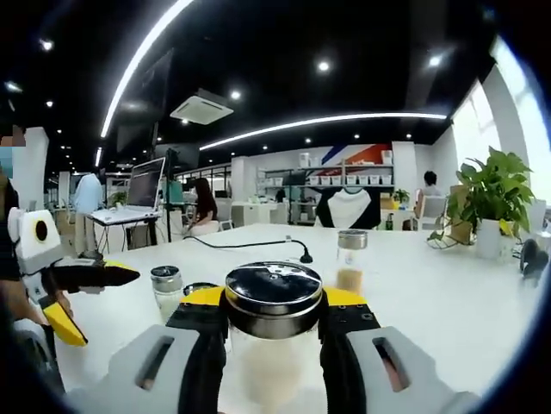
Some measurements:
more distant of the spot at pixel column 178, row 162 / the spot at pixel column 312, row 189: the spot at pixel column 312, row 189
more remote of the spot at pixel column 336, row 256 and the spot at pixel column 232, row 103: the spot at pixel column 232, row 103
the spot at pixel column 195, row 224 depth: 2.16 m
